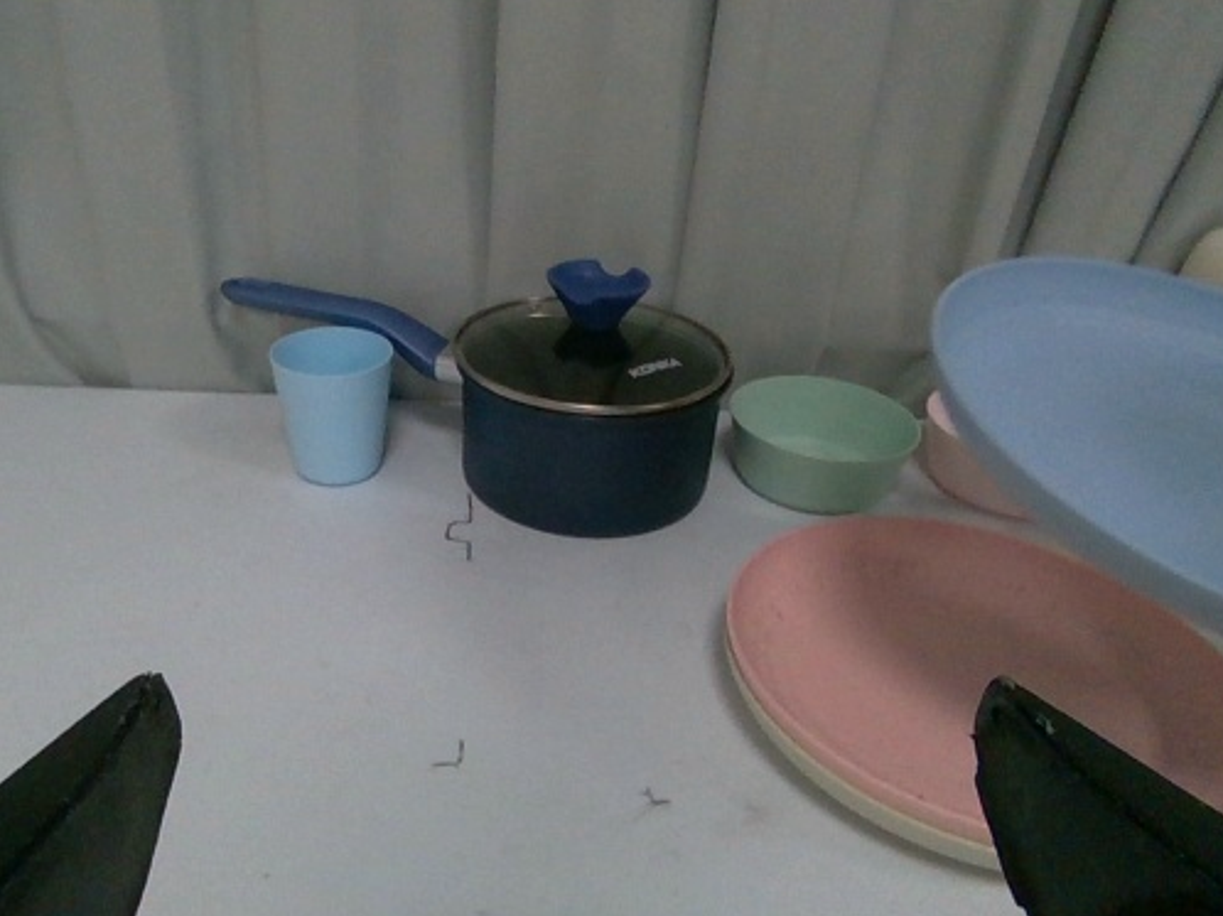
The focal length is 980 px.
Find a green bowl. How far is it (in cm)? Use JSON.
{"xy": [819, 421], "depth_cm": 68.6}
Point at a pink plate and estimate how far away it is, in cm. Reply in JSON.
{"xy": [873, 624], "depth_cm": 50.8}
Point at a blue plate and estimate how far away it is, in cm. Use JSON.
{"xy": [1096, 379], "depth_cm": 42.2}
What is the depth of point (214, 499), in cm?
61.9
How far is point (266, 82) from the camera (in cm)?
58.9
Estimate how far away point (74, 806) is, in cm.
7.9
